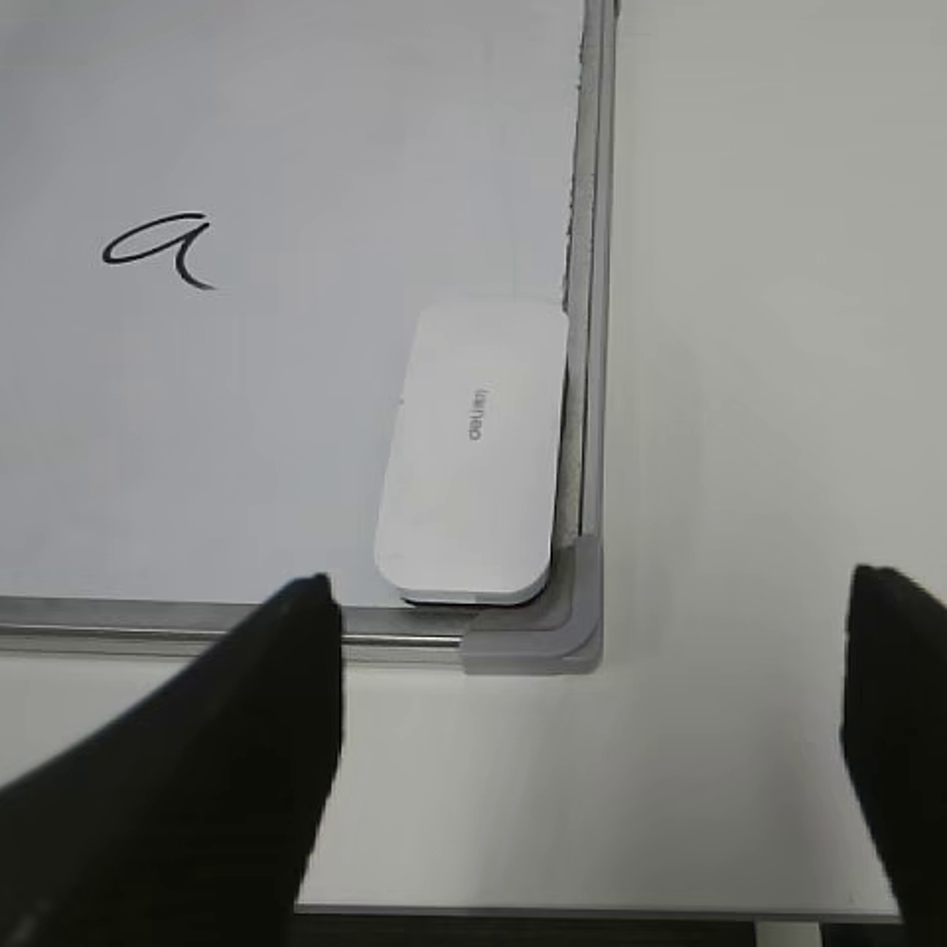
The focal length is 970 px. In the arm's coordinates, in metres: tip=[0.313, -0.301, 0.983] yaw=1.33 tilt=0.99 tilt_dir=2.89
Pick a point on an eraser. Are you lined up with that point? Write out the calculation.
Eraser: pixel (472, 450)
Where the gripper would land if lowered straight down: (569, 885)
Offset right in the picture ≈ -0.037 m
Offset up in the picture ≈ 0.147 m
Picture right, in the arm's axes = (cos(yaw), sin(yaw)) = (cos(1.33), sin(1.33)) = (0.238, 0.971)
Picture up, in the arm's axes = (-sin(yaw), cos(yaw)) = (-0.971, 0.238)
Move = offset right × picture right + offset up × picture up = -0.037 × (0.238, 0.971) + 0.147 × (-0.971, 0.238) = (-0.152, -0.001) m
Target = tip + move = (0.313, -0.301) + (-0.152, -0.001) = (0.161, -0.302) m
Distance to move = √((-0.152)² + (-0.001)²) = 0.152 m
Lined up (within 0.02 m)? 0.152 ≥ 0.02, so no
